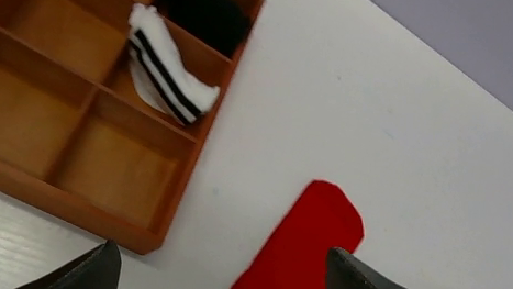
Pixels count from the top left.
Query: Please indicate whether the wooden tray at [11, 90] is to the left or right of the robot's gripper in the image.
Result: left
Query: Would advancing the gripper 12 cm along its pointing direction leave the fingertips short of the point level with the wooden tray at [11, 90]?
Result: yes
